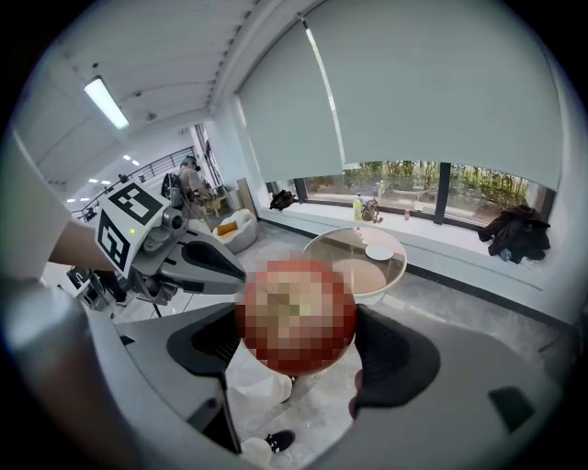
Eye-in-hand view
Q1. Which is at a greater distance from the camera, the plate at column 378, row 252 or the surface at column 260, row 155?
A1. surface at column 260, row 155

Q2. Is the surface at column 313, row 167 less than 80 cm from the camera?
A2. no

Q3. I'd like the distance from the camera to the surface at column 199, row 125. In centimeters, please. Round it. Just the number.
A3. 557

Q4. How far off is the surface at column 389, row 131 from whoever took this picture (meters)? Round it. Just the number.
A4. 0.84

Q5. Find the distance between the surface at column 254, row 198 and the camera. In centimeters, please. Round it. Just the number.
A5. 293

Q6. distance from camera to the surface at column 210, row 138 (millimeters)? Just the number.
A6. 3250

